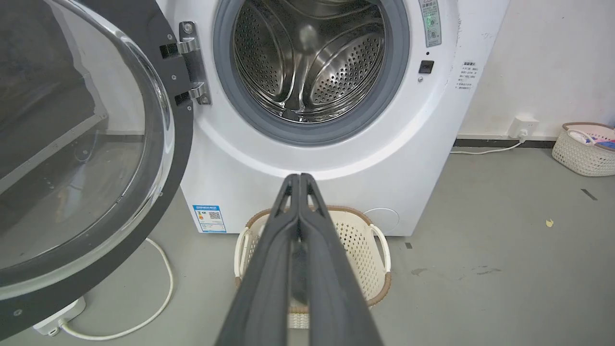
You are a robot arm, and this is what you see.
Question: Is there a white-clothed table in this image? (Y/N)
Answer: N

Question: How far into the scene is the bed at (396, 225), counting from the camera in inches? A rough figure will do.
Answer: not in the image

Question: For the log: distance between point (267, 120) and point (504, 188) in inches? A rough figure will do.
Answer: around 37 inches

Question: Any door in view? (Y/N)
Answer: Y

